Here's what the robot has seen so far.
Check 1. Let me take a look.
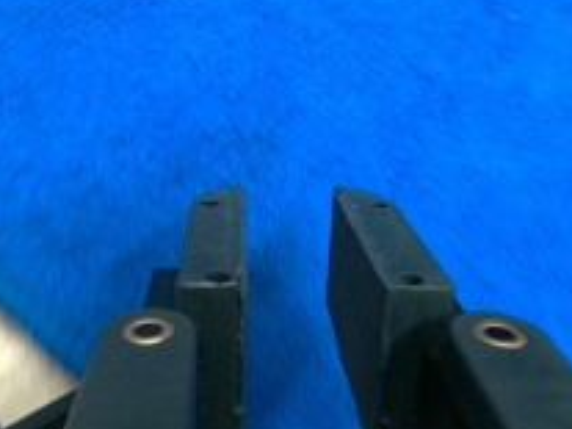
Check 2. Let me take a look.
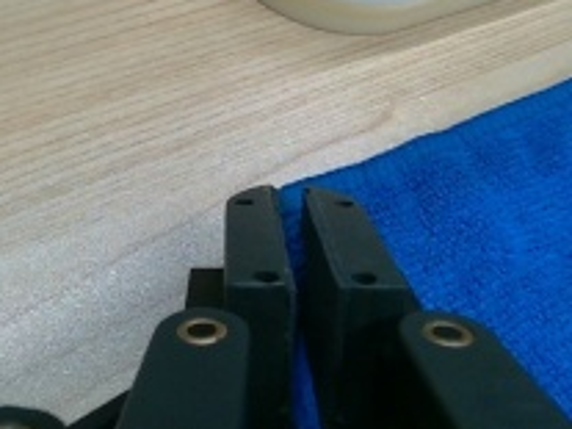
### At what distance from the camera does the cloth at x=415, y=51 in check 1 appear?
About 18 cm from the camera.

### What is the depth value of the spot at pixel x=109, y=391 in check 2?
Approximately 10 cm.

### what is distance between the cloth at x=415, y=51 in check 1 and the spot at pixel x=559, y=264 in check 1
Roughly 7 cm.

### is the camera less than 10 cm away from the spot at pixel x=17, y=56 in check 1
No.

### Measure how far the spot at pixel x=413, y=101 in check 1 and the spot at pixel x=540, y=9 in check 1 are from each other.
Estimated: 7 cm.

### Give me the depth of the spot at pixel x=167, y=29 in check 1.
The camera is 16 cm from the spot at pixel x=167, y=29 in check 1.

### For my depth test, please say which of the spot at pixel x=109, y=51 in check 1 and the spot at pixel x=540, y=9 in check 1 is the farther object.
The spot at pixel x=540, y=9 in check 1 is the more distant one.

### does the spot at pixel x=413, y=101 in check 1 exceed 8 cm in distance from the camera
Yes.

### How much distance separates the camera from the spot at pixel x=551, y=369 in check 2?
Close to 10 cm.

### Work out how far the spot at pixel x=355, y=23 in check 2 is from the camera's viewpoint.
Roughly 15 cm from the viewpoint.

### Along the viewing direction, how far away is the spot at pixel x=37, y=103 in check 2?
The camera is 12 cm from the spot at pixel x=37, y=103 in check 2.

